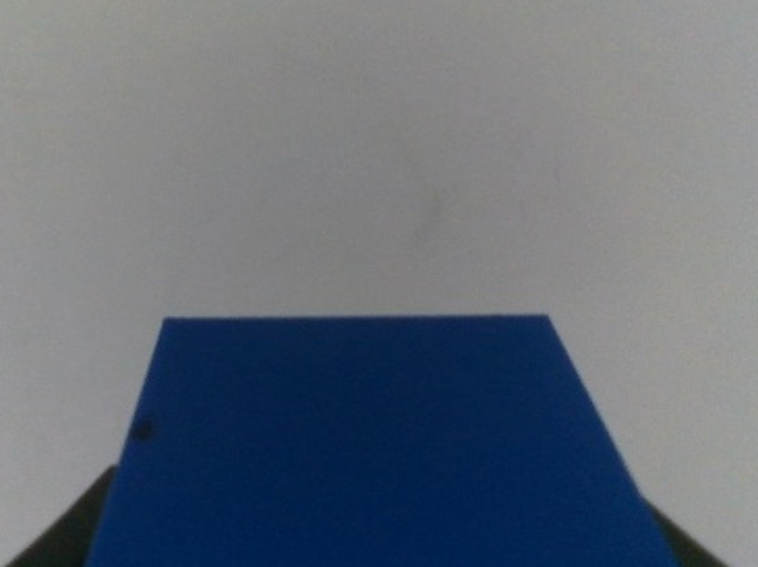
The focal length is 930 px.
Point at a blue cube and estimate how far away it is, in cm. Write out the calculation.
Pixel: (375, 483)
Opposite edges: (110, 490), (636, 490)
Size in the image = 636 - 110 = 526 px
Actual size ~ 5.4 cm
Distance from the camera = focal length * actual size / size in the image = 930 * 5.4 / 526 = 9.5 cm
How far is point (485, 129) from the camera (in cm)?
25.9
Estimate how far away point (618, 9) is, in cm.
25.3
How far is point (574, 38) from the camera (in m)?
0.255
